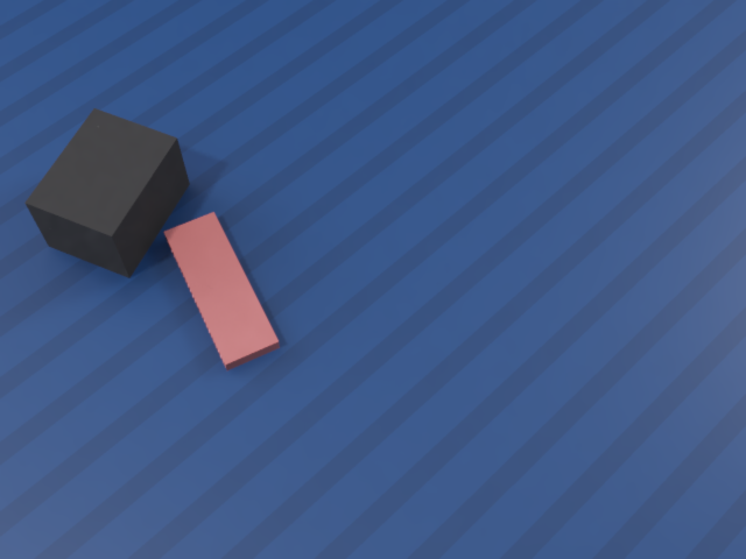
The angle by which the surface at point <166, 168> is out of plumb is 1°.
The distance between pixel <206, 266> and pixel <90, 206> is 7.2 cm.
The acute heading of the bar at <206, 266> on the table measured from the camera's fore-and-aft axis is 27°.
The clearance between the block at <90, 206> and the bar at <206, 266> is 0.6 cm.
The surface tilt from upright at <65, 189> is 90°.
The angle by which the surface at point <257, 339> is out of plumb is 90°.
